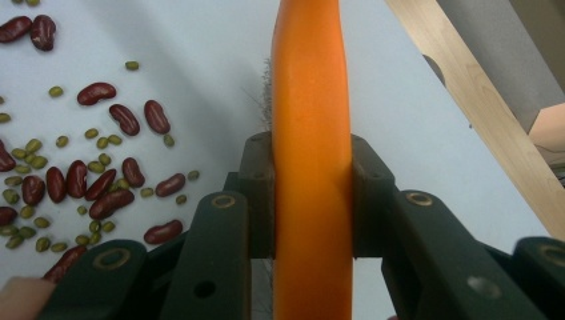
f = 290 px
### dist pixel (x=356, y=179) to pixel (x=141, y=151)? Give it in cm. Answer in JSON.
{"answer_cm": 10.5}

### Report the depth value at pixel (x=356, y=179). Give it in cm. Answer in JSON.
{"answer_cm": 7.4}

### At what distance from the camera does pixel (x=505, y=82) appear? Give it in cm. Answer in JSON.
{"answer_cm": 143.5}

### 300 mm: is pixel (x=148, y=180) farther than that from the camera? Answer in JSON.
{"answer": false}

